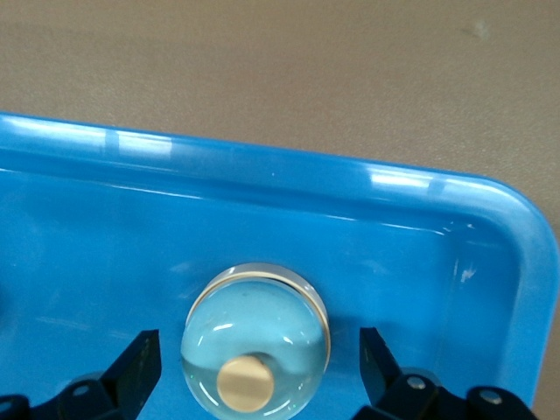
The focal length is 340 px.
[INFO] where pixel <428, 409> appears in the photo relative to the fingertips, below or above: below
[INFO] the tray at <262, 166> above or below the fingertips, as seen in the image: above
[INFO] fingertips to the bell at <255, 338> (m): 0.043
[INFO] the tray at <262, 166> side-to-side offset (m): right: 0.004
